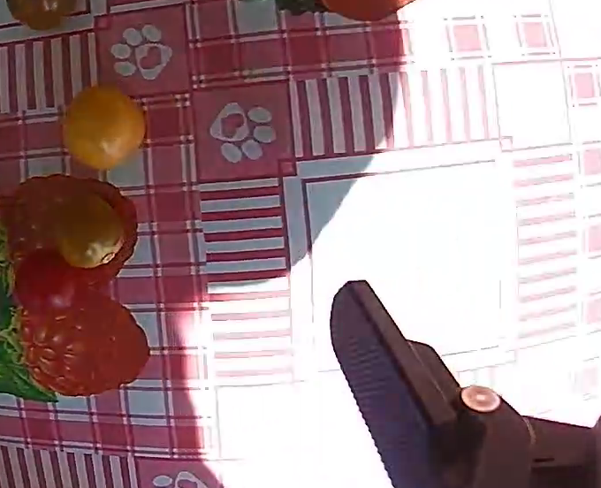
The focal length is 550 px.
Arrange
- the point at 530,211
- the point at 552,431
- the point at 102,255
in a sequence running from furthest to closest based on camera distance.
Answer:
the point at 530,211
the point at 102,255
the point at 552,431

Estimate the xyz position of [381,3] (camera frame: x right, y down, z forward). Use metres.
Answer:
(0.028, -0.073, 0.158)

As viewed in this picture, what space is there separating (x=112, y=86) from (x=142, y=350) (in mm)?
85

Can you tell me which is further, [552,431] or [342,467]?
[342,467]

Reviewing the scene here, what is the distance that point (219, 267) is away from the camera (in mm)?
165

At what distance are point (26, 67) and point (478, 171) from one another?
150mm

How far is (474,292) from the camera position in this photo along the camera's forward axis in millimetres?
172

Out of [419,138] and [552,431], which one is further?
[419,138]

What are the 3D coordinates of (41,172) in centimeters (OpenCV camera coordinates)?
(-8.2, -2.1, 15.8)

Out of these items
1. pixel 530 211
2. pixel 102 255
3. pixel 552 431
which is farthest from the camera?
pixel 530 211

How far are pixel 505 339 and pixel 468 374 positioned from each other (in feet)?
0.055

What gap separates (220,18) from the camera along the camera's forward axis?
15.5 centimetres

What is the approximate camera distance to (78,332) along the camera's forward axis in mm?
166

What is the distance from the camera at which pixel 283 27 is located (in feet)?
0.512

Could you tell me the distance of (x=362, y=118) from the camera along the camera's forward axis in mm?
162

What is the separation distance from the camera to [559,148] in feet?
0.552

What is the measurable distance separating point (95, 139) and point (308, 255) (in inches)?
2.82

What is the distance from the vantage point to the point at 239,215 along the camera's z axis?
16.3 centimetres

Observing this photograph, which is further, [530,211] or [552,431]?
[530,211]

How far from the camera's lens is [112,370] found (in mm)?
168

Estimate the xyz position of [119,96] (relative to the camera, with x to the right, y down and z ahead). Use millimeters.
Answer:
(-50, -41, 142)

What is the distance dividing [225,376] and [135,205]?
0.061 m

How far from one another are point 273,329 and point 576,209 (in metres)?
0.110
